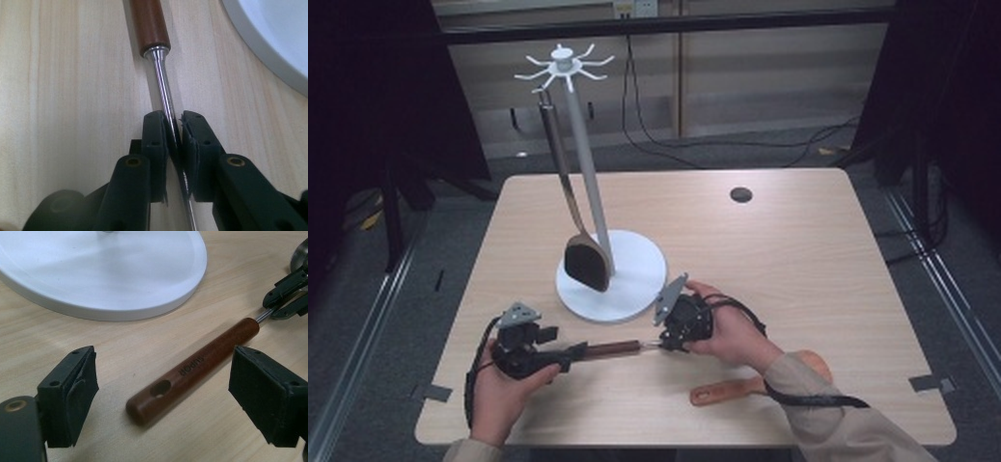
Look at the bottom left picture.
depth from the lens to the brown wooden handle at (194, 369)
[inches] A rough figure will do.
5in
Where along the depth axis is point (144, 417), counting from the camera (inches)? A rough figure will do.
5in
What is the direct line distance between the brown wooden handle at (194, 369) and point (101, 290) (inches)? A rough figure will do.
3in
